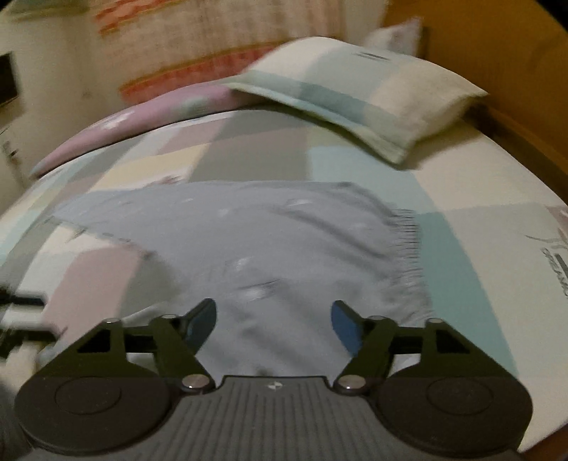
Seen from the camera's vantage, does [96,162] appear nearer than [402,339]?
No

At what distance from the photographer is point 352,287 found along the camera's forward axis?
0.24 m

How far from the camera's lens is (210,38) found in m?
1.79

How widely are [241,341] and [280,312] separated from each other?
0.04 m

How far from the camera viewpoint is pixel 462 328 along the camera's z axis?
0.613 ft

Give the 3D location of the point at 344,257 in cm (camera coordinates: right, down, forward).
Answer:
(6.9, 1.4, 26.9)

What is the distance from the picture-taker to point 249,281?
10.59 inches

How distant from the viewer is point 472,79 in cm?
49.2

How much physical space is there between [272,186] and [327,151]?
155mm

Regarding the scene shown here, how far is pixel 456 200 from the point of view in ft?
1.03

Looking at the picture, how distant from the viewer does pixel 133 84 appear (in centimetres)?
202.0

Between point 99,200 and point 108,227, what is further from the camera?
point 99,200

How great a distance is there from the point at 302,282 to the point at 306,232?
76 millimetres

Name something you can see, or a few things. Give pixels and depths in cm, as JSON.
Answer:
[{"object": "fringe", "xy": [408, 248], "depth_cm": 25.4}]

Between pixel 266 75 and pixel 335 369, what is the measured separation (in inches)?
30.49

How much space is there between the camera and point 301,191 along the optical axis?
1.230ft

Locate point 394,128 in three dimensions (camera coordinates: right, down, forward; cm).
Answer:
(19.8, -19.6, 38.6)

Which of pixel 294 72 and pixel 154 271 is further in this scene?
pixel 294 72
